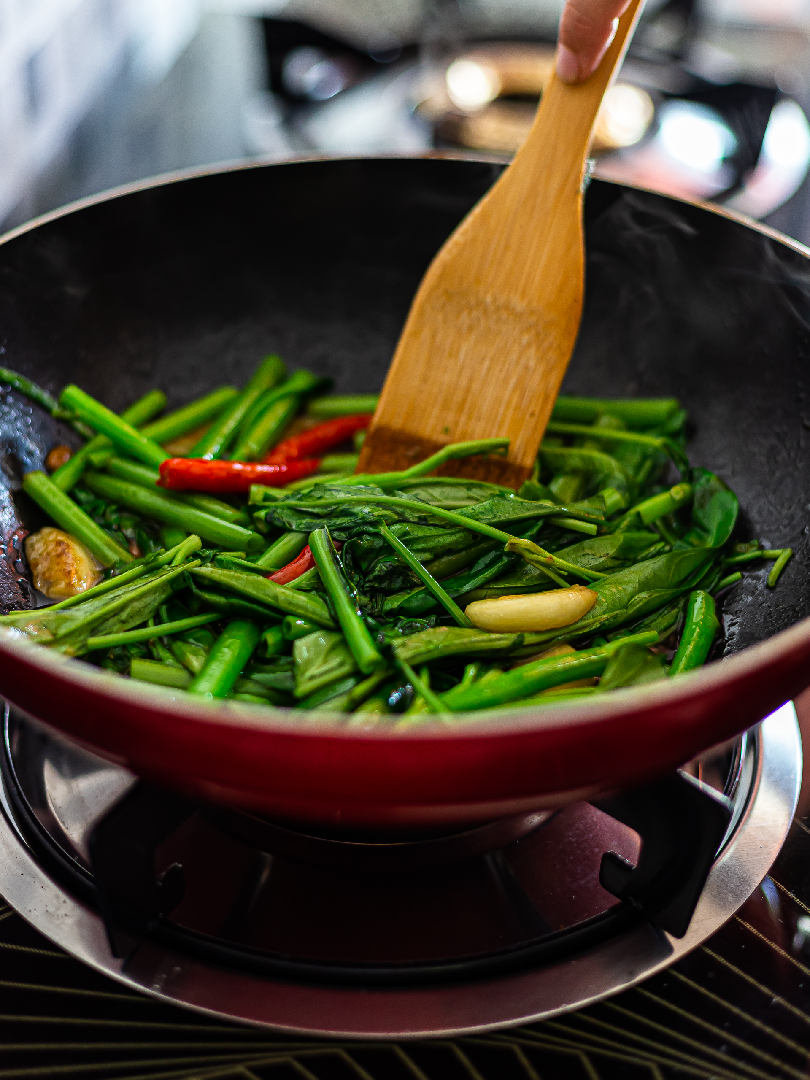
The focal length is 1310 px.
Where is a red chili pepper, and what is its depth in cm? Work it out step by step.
Location: (229, 474)
Opposite edges: (160, 476), (317, 470)
Span in the image = √((317 − 160)² + (476 − 470)²) = 157 px
Physical span ≈ 5.1 cm
Distance from the camera = focal length × physical span ÷ span in the image = 1310 × 5.1 ÷ 157 = 42.6 cm
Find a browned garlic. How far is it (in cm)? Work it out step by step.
Location: (60, 564)
Opposite edges: (29, 536), (90, 587)
Span in the image = √((90 − 29)² + (587 − 536)²) = 80 px
Physical span ≈ 2.4 cm
Distance from the camera = focal length × physical span ÷ span in the image = 1310 × 2.4 ÷ 80 = 39.3 cm
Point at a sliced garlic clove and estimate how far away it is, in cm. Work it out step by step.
Location: (531, 610)
Opposite edges: (468, 618), (595, 602)
Span in the image = √((595 − 468)² + (618 − 602)²) = 128 px
Physical span ≈ 3.6 cm
Distance from the camera = focal length × physical span ÷ span in the image = 1310 × 3.6 ÷ 128 = 36.8 cm
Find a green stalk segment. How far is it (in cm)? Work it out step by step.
Location: (444, 516)
Opposite edges: (290, 499), (606, 575)
Span in the image = √((606 − 290)² + (575 − 499)²) = 325 px
Physical span ≈ 9.6 cm
Distance from the camera = focal length × physical span ÷ span in the image = 1310 × 9.6 ÷ 325 = 38.7 cm
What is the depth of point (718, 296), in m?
0.441
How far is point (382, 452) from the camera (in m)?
0.442
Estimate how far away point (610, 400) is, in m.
0.474
